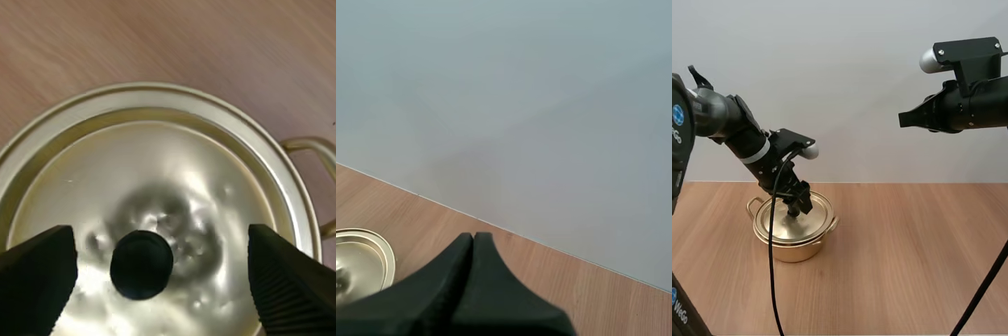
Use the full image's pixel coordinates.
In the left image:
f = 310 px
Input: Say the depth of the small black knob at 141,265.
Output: 124 millimeters
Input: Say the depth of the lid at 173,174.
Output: 158 millimeters
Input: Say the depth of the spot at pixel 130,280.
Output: 124 millimeters
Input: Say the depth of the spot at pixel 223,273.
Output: 151 millimeters
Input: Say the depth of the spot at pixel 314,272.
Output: 74 millimeters
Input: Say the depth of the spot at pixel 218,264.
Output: 151 millimeters
